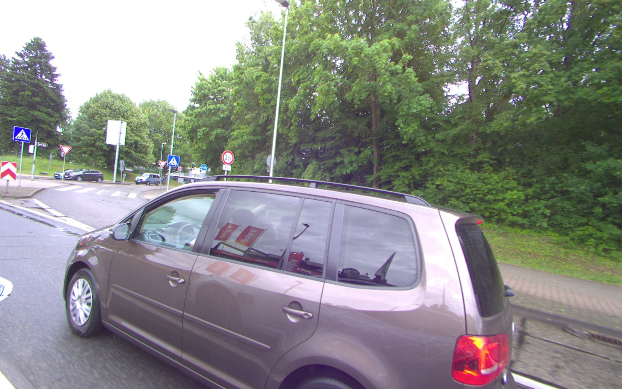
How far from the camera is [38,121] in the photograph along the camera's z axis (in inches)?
2038

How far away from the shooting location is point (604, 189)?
1136 cm

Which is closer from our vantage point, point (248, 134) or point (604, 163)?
point (604, 163)

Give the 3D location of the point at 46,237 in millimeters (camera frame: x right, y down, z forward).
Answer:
(-5791, 725, 6952)

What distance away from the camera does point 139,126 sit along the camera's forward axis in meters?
56.8

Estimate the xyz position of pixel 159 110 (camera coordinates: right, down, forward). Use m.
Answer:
(-35.84, -20.91, 74.77)

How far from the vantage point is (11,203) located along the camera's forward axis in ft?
39.9

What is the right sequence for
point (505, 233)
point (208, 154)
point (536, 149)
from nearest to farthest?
1. point (505, 233)
2. point (536, 149)
3. point (208, 154)

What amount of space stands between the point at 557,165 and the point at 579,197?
140cm

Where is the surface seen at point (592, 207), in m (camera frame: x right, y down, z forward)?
(10.54, 0.15, 12.06)

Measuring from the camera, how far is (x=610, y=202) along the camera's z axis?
36.3ft

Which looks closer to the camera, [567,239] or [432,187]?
[567,239]

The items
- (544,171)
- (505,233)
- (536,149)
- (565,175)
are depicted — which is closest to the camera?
(565,175)

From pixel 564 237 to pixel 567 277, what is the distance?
3.37 meters

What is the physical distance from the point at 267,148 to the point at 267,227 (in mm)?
22648

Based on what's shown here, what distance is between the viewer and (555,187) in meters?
13.2

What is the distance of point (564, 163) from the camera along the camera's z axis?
12679 mm

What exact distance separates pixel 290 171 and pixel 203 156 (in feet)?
51.4

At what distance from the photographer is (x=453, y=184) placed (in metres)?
14.6

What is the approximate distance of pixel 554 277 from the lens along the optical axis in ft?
31.7

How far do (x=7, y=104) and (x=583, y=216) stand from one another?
70780 mm

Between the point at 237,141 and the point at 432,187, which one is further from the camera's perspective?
the point at 237,141

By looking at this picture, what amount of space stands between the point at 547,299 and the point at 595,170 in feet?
22.9
